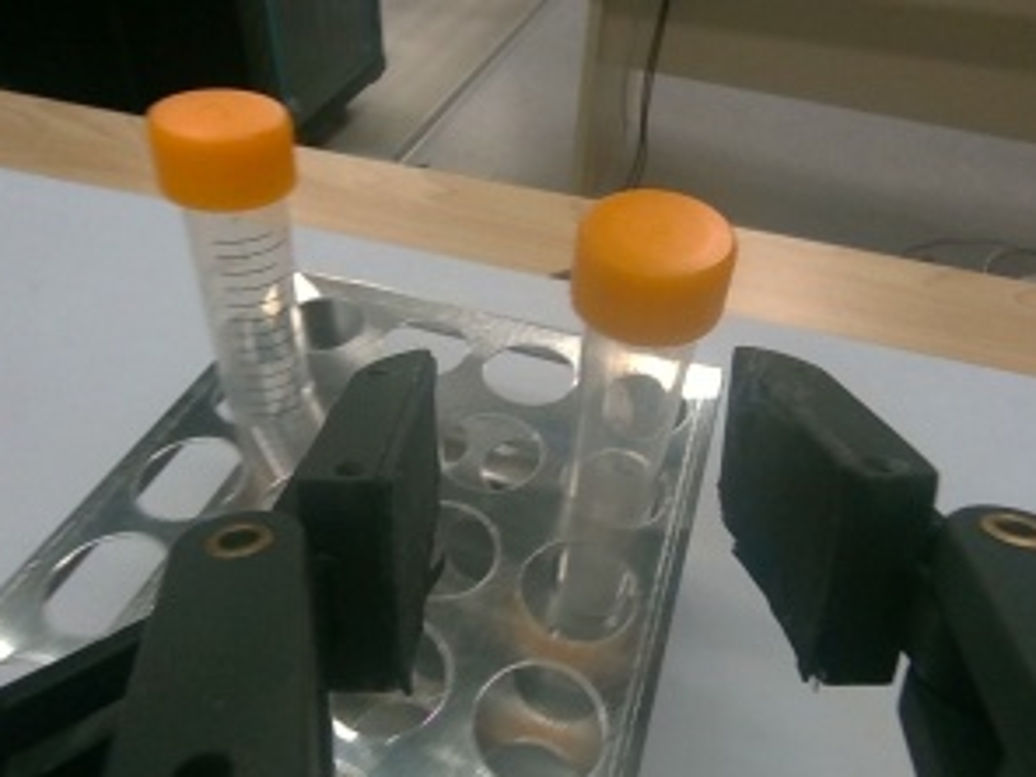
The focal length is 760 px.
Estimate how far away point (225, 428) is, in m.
0.144
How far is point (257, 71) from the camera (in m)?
1.370
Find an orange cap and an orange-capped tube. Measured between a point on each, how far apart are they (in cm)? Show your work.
Orange cap: pixel (215, 131), depth ≈ 10.9 cm
Orange-capped tube: pixel (656, 243), depth ≈ 9.7 cm
Gap in the image plane ≈ 6.4 cm
Depth gap = 10.9 - 9.7 = 1.2 cm
Straight-line distance = sqrt(gap in the image plane^2 + depth gap^2) = sqrt(6.4^2 + 1.2^2) = 6.5 cm
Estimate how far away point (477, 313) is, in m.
0.172
